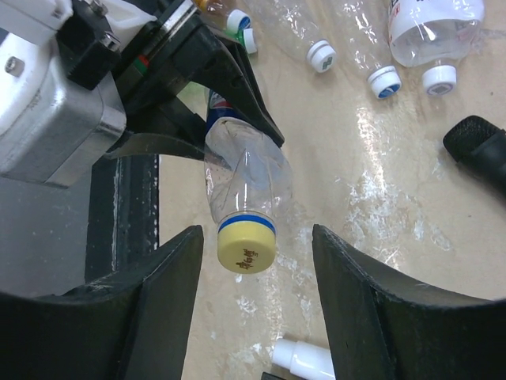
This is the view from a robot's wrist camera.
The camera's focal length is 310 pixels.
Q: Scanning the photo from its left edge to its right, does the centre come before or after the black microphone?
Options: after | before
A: before
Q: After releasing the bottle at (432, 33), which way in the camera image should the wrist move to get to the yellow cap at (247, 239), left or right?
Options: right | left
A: left
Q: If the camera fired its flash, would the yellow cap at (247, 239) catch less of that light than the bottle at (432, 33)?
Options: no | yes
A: no
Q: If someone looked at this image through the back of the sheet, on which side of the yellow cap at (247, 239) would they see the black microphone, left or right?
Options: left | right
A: left
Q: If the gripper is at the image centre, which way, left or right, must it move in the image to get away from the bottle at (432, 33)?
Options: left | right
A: left
